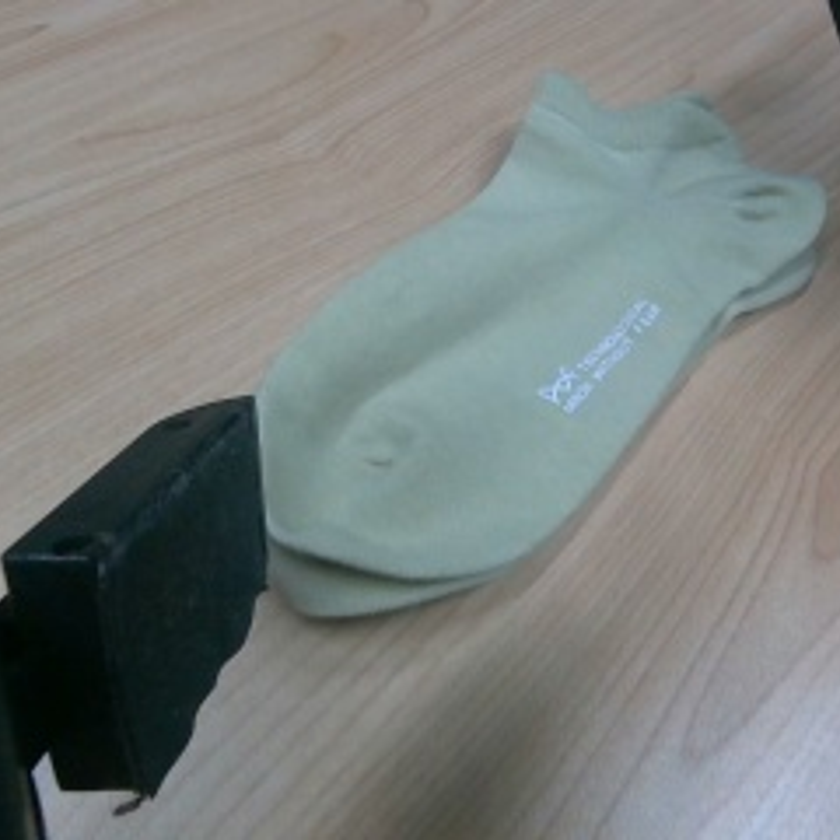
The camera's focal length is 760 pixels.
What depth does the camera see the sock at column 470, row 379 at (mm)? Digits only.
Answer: 191
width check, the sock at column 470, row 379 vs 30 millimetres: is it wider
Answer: yes
